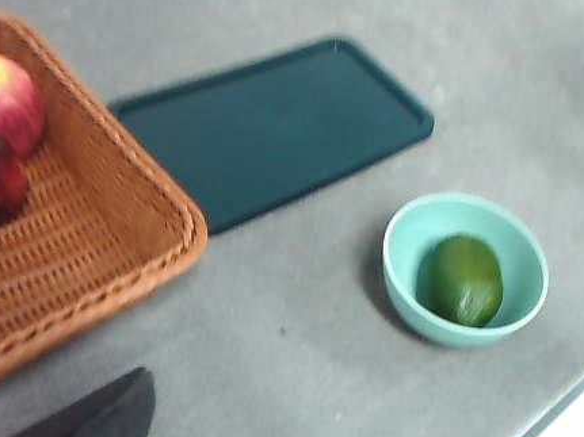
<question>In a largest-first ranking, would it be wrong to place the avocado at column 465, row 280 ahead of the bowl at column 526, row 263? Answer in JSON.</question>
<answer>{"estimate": "yes"}</answer>
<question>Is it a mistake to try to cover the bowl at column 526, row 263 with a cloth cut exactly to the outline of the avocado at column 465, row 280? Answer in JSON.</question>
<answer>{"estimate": "yes"}</answer>
